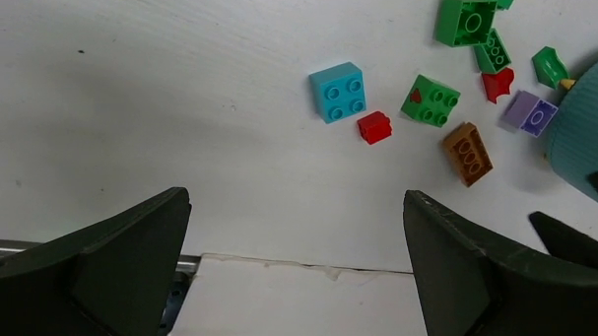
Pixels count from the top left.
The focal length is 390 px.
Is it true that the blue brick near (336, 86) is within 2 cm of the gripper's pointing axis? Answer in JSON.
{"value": false}
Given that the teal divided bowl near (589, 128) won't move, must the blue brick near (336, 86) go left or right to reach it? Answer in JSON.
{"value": "right"}
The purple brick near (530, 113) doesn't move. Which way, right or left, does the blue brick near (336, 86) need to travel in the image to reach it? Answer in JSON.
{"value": "right"}
